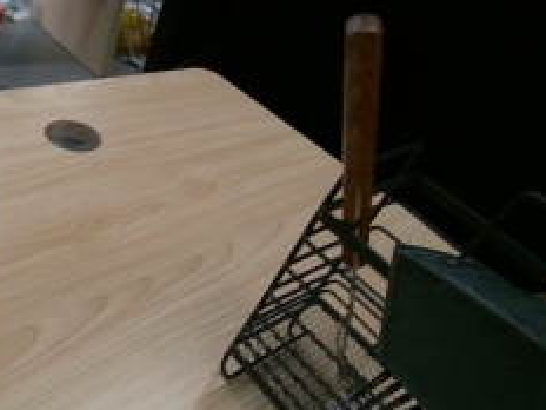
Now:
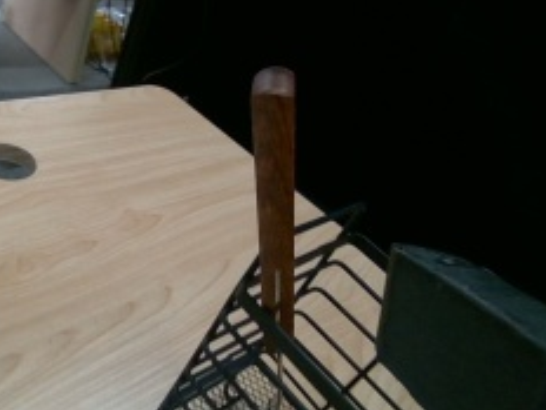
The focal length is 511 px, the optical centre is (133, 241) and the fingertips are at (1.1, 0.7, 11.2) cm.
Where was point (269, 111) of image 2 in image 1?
[361, 46]
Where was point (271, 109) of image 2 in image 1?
[363, 44]
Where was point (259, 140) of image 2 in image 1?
[350, 71]
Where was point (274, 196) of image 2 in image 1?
[361, 120]
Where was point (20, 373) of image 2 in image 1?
[109, 311]
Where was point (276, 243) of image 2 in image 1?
[360, 163]
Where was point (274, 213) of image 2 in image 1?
[360, 135]
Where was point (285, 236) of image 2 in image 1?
[369, 156]
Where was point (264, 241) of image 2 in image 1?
[349, 161]
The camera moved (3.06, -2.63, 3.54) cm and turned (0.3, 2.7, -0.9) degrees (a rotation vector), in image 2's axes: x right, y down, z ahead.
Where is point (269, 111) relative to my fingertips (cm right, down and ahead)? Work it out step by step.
Match in image 1: (361, 46)
Lens distortion: small
Corrected for the turn = (361, 46) rotated by (-0.3, -2.7, 0.9) degrees = (335, 56)
Disparity in x = 335 − 269 = 66 px
Pixels from centre = 335 − 133 = 202 px
Depth = (focal length × move right − pixels from centre × move ahead) / disparity = (511 × 3.06 − 202 × 3.54) / 66 = (1563.66 − 715.08) / 66 = 848.58 / 66 = 12.9 cm
Right of the camera = (x − centre x) × depth / focal length = (269 − 133) × 12.9 / 511 = 3.4 cm
Down from the camera = (y − centre y) × depth / focal length = (111 − 241) × 12.9 / 511 = -3.3 cm
Offset = (right, down, depth) − fingertips = (3.4, -3.3, 12.9) − (1.1, 0.7, 11.2) = (2.3, -4.0, 1.7) cm
Is that point where the fingertips would close? no
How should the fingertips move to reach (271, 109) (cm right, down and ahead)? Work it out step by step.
Match in image 1: (363, 44)
Lens distortion: small
Corrected for the turn = (363, 44) rotated by (-0.3, -2.7, 0.9) degrees = (337, 54)
Disparity in x = 337 − 271 = 66 px
Pixels from centre = 337 − 133 = 204 px
Depth = (focal length × move right − pixels from centre × move ahead) / disparity = (511 × 3.06 − 204 × 3.54) / 66 = (1563.66 − 722.16) / 66 = 841.5 / 66 = 12.8 cm
Right of the camera = (x − centre x) × depth / focal length = (271 − 133) × 12.8 / 511 = 3.5 cm
Down from the camera = (y − centre y) × depth / focal length = (109 − 241) × 12.8 / 511 = -3.3 cm
Offset = (right, down, depth) − fingertips = (3.5, -3.3, 12.8) − (1.1, 0.7, 11.2) = (2.4, -4.0, 1.6) cm
Is that point where the fingertips would close? no
